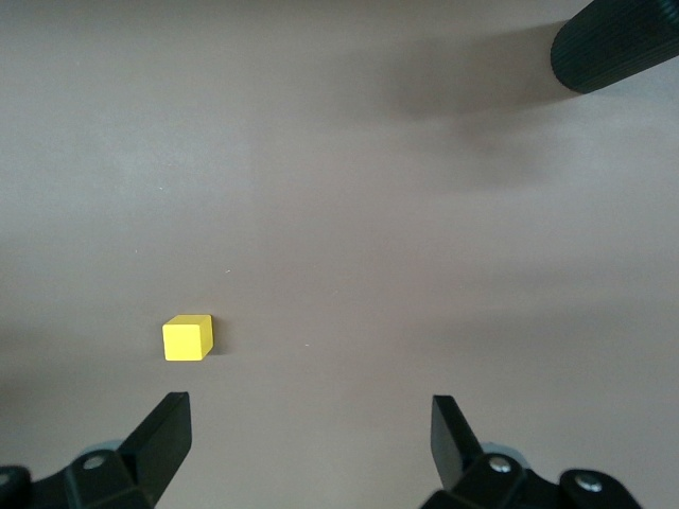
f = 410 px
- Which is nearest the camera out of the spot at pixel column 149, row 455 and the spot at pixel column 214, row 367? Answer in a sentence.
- The spot at pixel column 149, row 455 and the spot at pixel column 214, row 367 differ in depth, and the closer of them is the spot at pixel column 149, row 455.
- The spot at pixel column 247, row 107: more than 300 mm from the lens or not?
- yes
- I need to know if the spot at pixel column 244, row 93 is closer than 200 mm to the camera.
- no
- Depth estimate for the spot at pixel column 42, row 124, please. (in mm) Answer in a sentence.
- Seen from the camera, the spot at pixel column 42, row 124 lies at a depth of 546 mm.
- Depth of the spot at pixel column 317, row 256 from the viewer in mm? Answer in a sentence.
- The spot at pixel column 317, row 256 is at a depth of 566 mm.
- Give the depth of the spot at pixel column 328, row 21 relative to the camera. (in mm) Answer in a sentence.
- From the lens, the spot at pixel column 328, row 21 is about 523 mm away.
